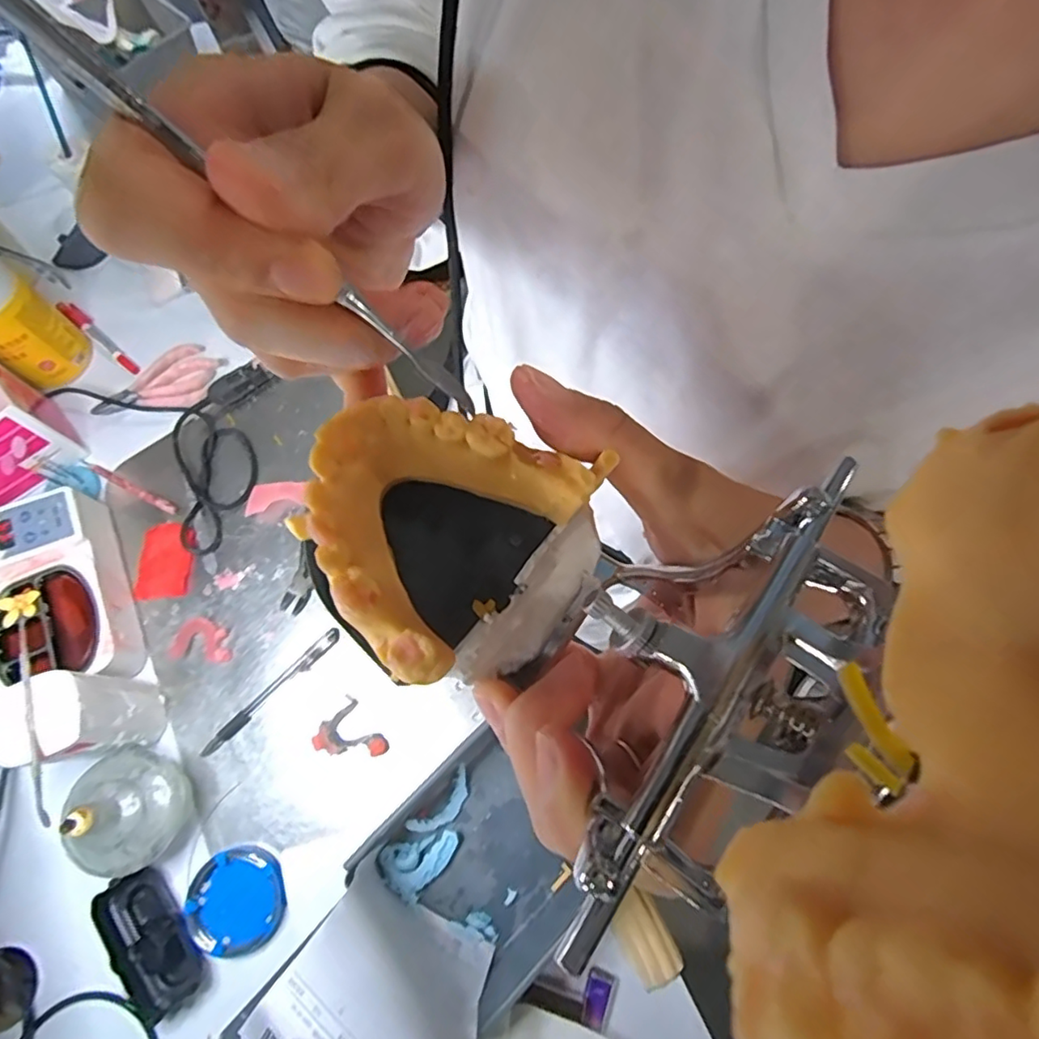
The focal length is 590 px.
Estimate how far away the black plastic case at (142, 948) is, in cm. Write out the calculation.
Edge pixels: (112, 881), (176, 1014)
Real size ≈ 12.0 cm
Apparent size = √((176 − 112)² + (1014 − 881)²) = 148 px
Distance = focal length × real size / apparent size = 590 × 12.0 / 148 = 47.8 cm
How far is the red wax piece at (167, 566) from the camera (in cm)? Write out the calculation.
Edge pixels: (170, 522), (154, 601)
Real size ≈ 8.2 cm
Apparent size = √((170 − 154)² + (601 − 522)²) = 81 px
Distance = focal length × real size / apparent size = 590 × 8.2 / 81 = 59.7 cm
